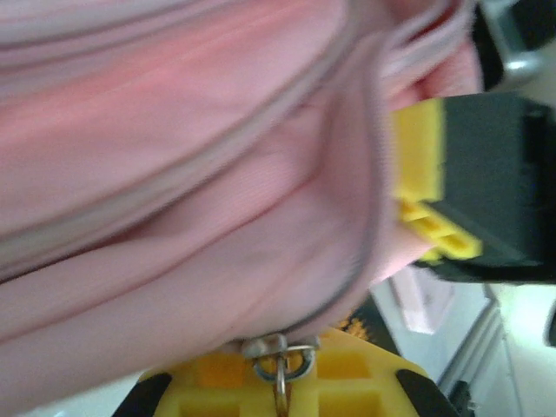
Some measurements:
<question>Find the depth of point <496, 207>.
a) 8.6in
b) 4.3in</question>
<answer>b</answer>
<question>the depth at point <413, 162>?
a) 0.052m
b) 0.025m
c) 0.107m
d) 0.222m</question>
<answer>c</answer>
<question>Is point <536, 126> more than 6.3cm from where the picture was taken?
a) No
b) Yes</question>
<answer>b</answer>
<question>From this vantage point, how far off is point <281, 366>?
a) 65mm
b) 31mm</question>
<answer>a</answer>
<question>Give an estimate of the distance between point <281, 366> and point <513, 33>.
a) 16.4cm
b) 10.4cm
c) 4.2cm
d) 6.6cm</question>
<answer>a</answer>
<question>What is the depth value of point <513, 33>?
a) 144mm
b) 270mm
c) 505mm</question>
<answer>a</answer>
